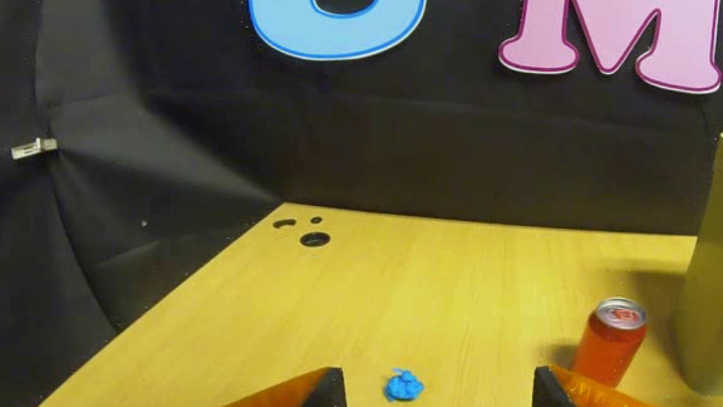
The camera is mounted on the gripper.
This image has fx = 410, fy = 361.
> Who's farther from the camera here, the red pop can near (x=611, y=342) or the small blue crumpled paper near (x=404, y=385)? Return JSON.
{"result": "small blue crumpled paper"}
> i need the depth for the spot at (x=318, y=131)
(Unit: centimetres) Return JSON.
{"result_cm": 68.3}
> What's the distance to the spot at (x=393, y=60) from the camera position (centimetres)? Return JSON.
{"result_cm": 57.0}
